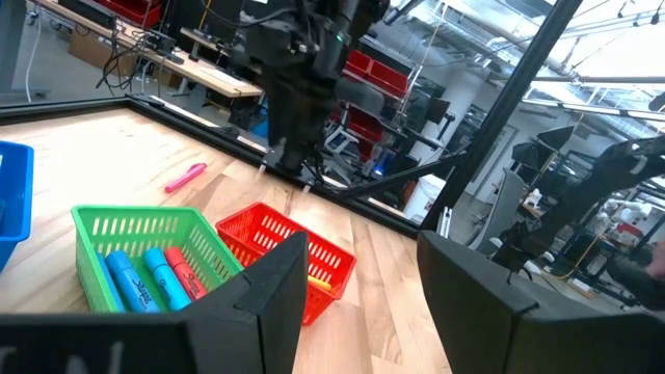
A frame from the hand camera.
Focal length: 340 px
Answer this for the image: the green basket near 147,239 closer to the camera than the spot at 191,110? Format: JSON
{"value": true}
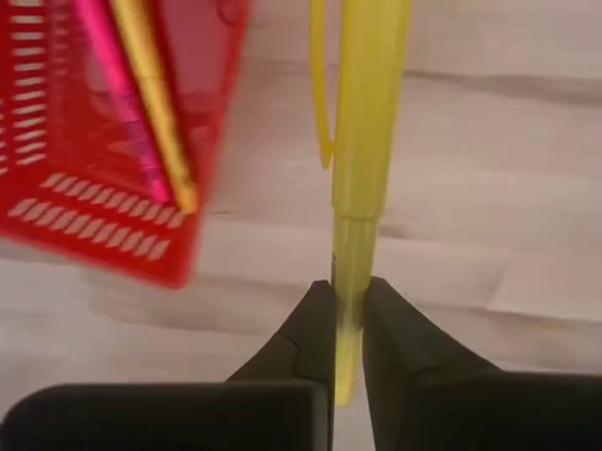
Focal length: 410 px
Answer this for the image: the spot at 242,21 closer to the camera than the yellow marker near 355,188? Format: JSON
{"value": false}
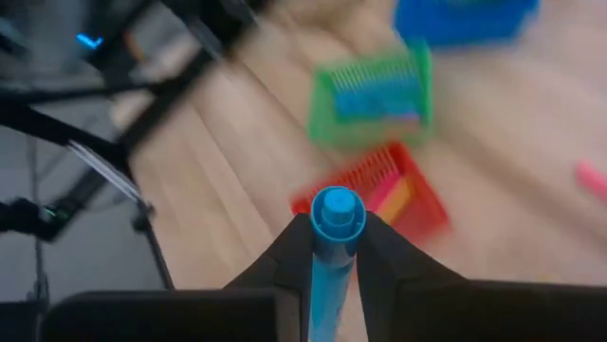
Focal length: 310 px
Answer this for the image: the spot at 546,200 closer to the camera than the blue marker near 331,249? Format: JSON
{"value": false}
